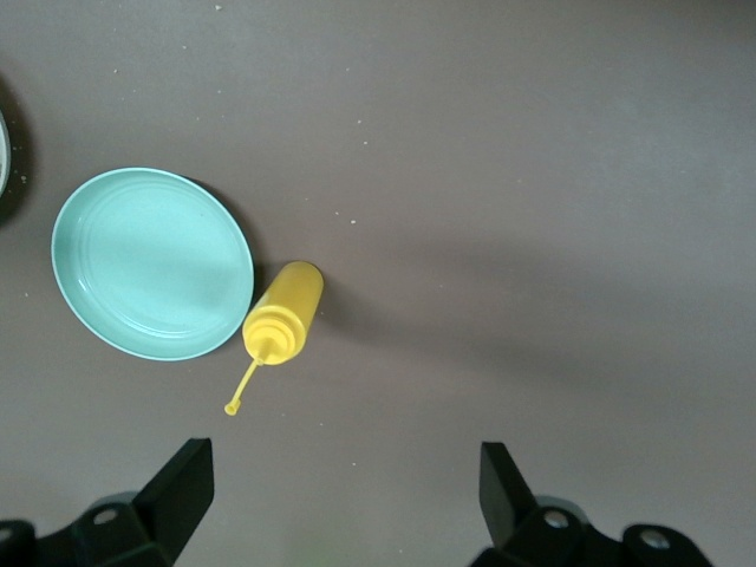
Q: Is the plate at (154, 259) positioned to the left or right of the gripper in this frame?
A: Confirmed: left.
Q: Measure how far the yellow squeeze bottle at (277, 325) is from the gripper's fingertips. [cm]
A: Close to 19.3 cm.
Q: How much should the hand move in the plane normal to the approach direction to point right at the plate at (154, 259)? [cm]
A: It's 22.0 cm to the left and 5.1 cm up in the gripper's frame.
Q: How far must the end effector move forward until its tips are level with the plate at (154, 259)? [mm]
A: Roughly 315 mm.
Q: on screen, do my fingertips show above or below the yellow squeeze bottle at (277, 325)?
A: The fingertips appear below the yellow squeeze bottle at (277, 325) in the image.
